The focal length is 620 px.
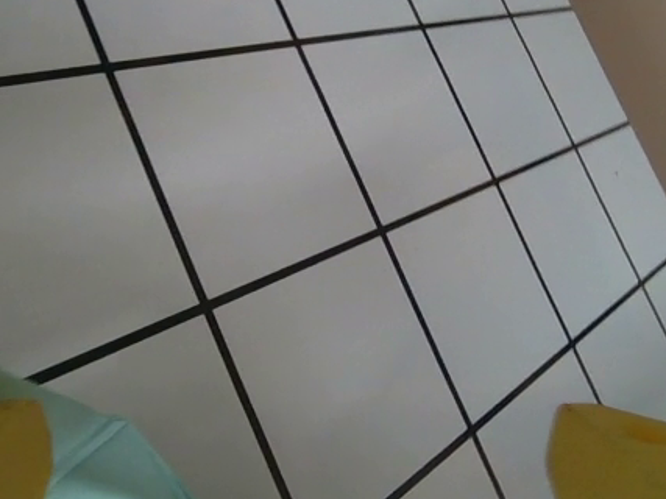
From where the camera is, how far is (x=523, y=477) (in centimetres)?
30.4

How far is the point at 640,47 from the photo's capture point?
516mm

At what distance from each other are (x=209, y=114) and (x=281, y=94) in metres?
0.042

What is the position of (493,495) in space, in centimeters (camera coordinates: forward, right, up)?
(29.0, 7.2, -11.0)

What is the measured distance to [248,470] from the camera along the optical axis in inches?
8.74

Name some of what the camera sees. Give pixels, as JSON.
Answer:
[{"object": "card", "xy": [92, 485]}]

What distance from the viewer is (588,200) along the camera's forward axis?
1.357 ft

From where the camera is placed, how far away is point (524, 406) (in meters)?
0.319

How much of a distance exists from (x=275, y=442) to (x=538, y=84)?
30.7 centimetres

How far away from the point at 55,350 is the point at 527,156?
298mm

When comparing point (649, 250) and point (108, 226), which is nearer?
point (108, 226)

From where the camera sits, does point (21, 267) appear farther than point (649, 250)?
No

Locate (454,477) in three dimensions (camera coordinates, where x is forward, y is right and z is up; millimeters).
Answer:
(279, 52, -99)

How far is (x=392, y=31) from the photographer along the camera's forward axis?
0.342 meters

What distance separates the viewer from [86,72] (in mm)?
224

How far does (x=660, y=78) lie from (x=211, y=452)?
478 mm

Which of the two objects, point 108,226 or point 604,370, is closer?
point 108,226

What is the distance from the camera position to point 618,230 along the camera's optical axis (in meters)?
0.425
